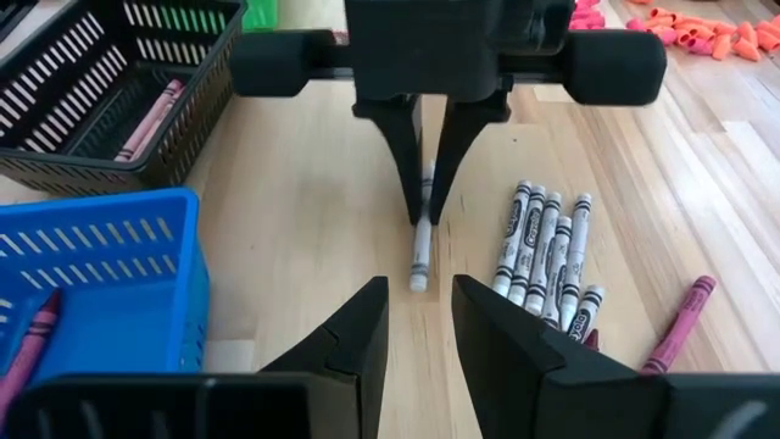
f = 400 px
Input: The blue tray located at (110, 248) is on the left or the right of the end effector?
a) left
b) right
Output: a
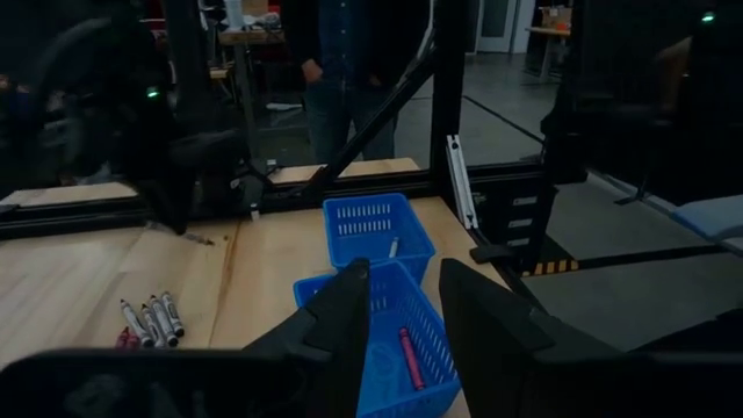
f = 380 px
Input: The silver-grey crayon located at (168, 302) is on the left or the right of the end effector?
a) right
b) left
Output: b
